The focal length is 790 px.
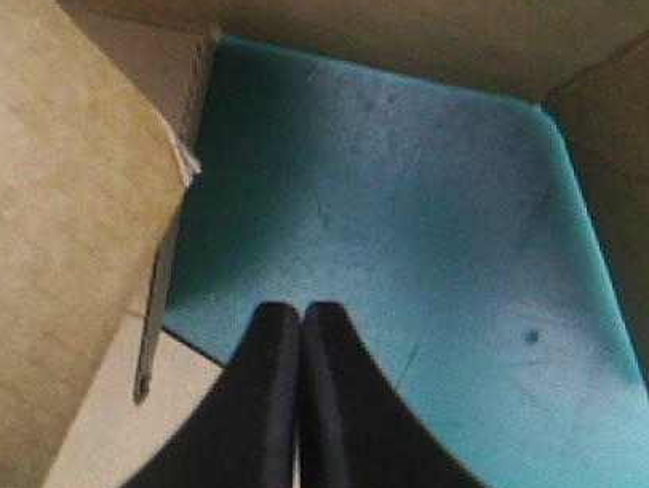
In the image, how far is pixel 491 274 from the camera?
0.253 meters

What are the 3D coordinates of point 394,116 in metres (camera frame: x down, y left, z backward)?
(-0.041, -0.022, -0.249)

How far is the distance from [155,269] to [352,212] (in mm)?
69

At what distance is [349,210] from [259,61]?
2.22 inches

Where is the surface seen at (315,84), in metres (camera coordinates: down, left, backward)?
(-0.051, 0.003, -0.251)

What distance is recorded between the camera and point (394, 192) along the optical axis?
253 millimetres

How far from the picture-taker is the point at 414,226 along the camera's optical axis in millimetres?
254

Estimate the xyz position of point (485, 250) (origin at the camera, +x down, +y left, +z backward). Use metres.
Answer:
(0.002, -0.050, -0.252)

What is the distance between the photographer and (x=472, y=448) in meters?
0.263

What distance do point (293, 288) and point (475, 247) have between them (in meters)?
0.060

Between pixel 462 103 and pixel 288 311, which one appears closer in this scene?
pixel 288 311

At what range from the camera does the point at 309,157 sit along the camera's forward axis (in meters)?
0.255

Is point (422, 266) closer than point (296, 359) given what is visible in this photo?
No

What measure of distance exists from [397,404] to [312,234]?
6.58 inches

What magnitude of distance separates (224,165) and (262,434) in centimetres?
18.1

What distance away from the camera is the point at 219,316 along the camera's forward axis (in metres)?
0.266

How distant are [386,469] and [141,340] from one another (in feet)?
0.665

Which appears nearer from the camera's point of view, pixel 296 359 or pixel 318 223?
pixel 296 359

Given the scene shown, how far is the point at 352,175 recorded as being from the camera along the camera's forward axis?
0.254m

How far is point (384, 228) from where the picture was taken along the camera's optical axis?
25.5cm

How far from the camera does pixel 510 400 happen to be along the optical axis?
0.259 m
